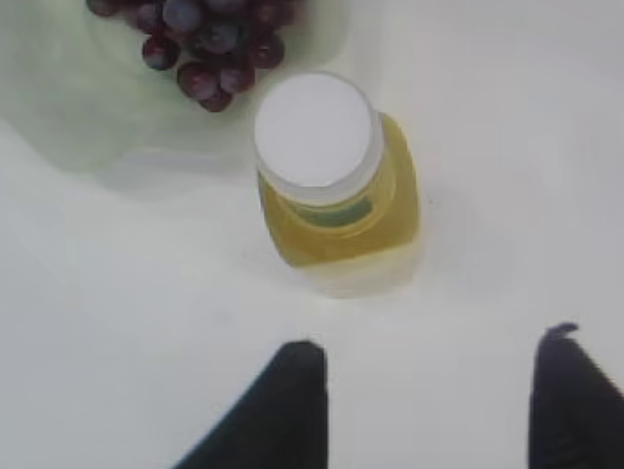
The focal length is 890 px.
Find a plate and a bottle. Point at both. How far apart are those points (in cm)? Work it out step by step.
Plate: at (20, 53), depth: about 47.1 cm
Bottle: at (337, 176), depth: about 26.6 cm
Offset across the image: about 19.4 cm
Depth offset = 47.1 - 26.6 = 20.5 cm
Distance = sqrt(offset across the image^2 + depth offset^2) = sqrt(19.4^2 + 20.5^2) = 28.2 cm
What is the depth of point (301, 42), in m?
0.448
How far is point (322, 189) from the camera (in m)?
0.269
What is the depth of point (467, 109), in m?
0.484
